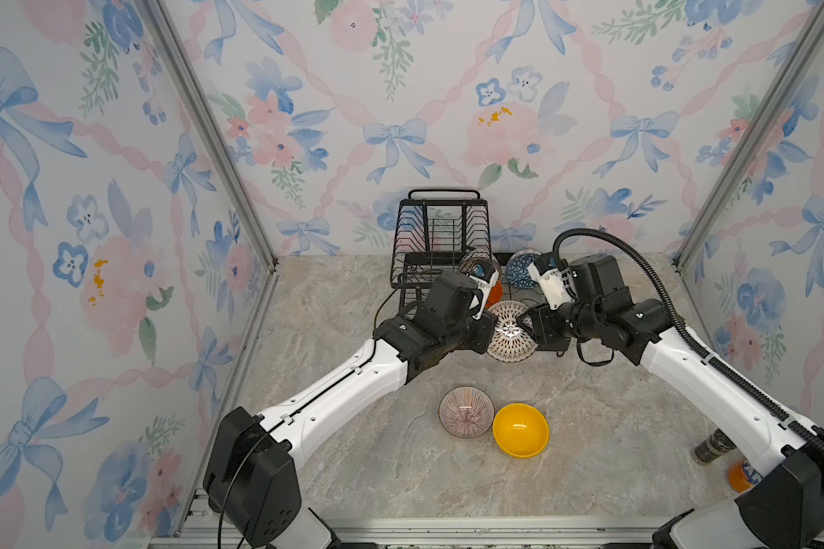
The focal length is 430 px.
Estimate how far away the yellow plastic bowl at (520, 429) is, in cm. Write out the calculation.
Opposite edges: (492, 429), (549, 429)
Physical size ~ 11.4 cm
Apparent size = 549 - 492 = 57 px
Distance from the camera = focal length * physical size / apparent size = 430 * 11.4 / 57 = 86.0 cm
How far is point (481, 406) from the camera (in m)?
0.916
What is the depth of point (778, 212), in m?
0.916
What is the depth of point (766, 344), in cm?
94.0
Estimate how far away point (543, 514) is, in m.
0.811
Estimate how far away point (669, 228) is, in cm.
119.5
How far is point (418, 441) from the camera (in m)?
0.900
